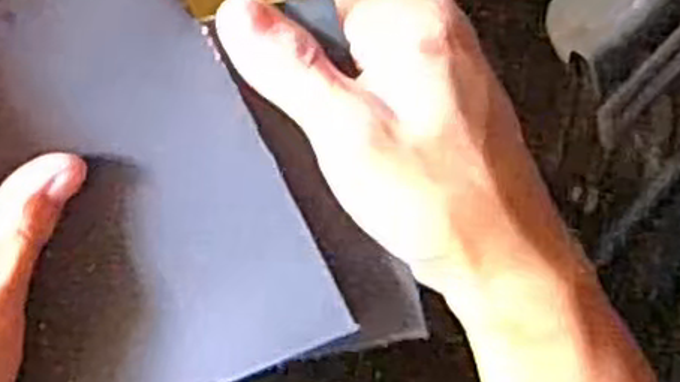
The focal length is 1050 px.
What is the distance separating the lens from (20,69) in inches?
11.53

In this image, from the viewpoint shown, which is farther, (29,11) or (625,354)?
(625,354)

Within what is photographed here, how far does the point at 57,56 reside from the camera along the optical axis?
295mm

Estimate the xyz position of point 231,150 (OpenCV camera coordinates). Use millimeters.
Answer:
(-32, -12, 311)

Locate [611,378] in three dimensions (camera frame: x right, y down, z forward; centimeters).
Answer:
(7.7, 5.3, 31.6)

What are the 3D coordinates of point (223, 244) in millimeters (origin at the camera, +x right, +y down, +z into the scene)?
(-35, 16, 317)

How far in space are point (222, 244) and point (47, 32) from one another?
8.2 centimetres

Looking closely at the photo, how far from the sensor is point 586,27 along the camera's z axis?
2.583 ft

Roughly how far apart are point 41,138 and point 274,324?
9.0 cm

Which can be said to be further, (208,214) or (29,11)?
(208,214)

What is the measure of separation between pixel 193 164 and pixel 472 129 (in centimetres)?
8.3

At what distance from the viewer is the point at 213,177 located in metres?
0.313

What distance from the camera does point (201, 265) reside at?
0.320 meters

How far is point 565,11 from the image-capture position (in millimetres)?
804

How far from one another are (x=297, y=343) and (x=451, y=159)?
0.252ft

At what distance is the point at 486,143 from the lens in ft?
0.956

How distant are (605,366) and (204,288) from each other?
0.389 feet

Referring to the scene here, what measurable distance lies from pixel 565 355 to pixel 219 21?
0.451 feet

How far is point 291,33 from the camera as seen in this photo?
29.4 centimetres

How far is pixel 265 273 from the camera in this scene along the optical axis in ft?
1.045
